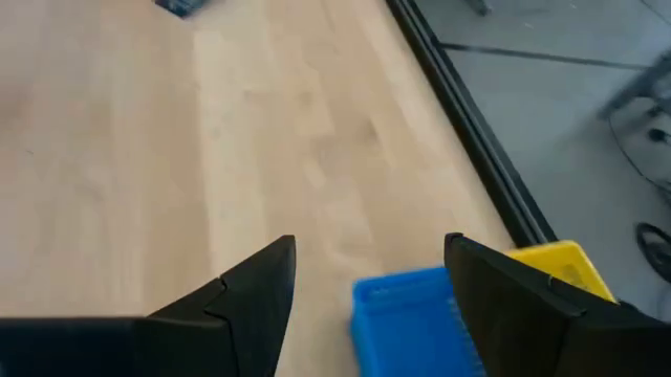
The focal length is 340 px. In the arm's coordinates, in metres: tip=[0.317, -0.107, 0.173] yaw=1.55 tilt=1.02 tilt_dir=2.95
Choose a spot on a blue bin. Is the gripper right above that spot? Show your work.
Blue bin: at (411, 338)
Going straight down, the gripper lands at: (288, 352)
Gap right in the image ≈ 0.097 m
Gap up in the image ≈ 0.015 m
Image right, in the arm's axes = (cos(yaw), sin(yaw)) = (cos(1.55), sin(1.55)) = (0.021, 1.000)
Image up, in the arm's axes = (-sin(yaw), cos(yaw)) = (-1.000, 0.021)
Move = gap right × image right + gap up × image up = 0.097 × (0.021, 1.000) + 0.015 × (-1.000, 0.021) = (-0.013, 0.097) m
New position = tip + move = (0.317, -0.107) + (-0.013, 0.097) = (0.304, -0.010) m
Length of the move = √((-0.013)² + 0.097²) = 0.098 m
Lined up (within 0.02 m)? 0.098 ≥ 0.02, so no
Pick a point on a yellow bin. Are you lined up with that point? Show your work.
Yellow bin: at (558, 258)
Going straight down, the gripper lands at: (288, 352)
Gap right in the image ≈ 0.230 m
Gap up in the image ≈ 0.082 m
Image right, in the arm's axes = (cos(yaw), sin(yaw)) = (cos(1.55), sin(1.55)) = (0.021, 1.000)
Image up, in the arm's axes = (-sin(yaw), cos(yaw)) = (-1.000, 0.021)
Move = gap right × image right + gap up × image up = 0.230 × (0.021, 1.000) + 0.082 × (-1.000, 0.021) = (-0.077, 0.232) m
New position = tip + move = (0.317, -0.107) + (-0.077, 0.232) = (0.240, 0.125) m
Length of the move = √((-0.077)² + 0.232²) = 0.244 m
Lined up (within 0.02 m)? 0.244 ≥ 0.02, so no
